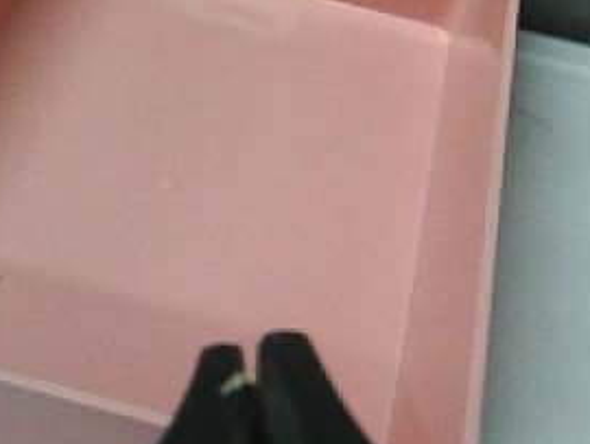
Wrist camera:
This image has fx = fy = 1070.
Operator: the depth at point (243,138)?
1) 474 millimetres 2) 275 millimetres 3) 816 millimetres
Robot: 1
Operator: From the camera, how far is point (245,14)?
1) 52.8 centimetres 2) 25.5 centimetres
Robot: 1
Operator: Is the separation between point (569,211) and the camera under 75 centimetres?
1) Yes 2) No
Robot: 1
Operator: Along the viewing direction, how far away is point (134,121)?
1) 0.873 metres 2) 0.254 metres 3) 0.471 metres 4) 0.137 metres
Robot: 3
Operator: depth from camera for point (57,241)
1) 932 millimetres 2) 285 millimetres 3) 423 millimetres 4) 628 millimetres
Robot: 3
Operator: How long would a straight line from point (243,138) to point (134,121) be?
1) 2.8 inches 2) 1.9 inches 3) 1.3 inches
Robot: 2
